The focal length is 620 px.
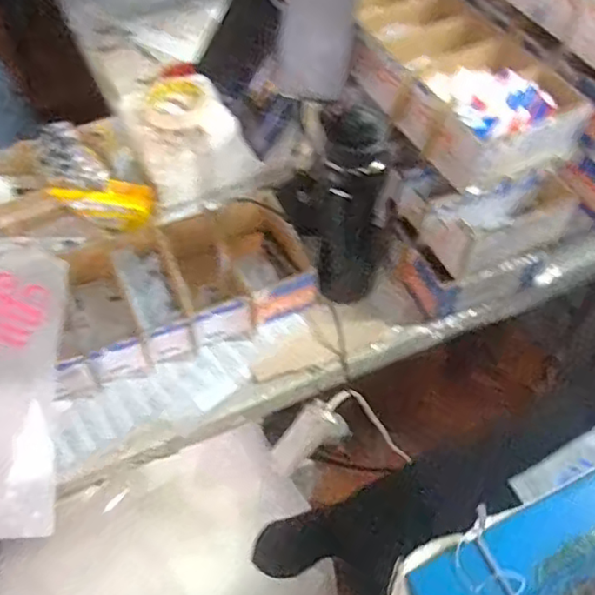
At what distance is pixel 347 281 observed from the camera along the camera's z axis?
0.824 meters

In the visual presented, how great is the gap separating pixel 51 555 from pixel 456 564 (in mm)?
844

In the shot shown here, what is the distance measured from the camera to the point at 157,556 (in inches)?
41.11

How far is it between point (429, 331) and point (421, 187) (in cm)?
18.7

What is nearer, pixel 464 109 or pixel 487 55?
pixel 464 109

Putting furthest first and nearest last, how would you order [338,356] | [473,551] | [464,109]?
[338,356]
[464,109]
[473,551]

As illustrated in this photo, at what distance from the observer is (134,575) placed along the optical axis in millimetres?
1030

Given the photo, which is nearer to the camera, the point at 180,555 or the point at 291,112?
the point at 291,112

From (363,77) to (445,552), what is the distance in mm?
631

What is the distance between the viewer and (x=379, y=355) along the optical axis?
2.616 feet

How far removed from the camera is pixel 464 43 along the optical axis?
31.39 inches

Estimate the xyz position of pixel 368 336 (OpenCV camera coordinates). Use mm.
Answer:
(91, 50, 797)

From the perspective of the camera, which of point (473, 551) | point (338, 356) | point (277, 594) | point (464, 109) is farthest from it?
point (277, 594)

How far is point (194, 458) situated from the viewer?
109.0cm

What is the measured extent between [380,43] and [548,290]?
1.356 ft

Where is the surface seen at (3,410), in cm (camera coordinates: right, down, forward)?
(-31.4, 12.1, 66.5)

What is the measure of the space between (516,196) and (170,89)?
0.521 m

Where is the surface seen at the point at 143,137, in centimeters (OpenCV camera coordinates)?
(-22.1, -22.9, 88.8)

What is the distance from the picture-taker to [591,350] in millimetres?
1137

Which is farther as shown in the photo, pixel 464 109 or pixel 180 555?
pixel 180 555

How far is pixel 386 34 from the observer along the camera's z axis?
786mm

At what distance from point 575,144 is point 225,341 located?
0.487 m

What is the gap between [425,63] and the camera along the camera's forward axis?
0.770 metres
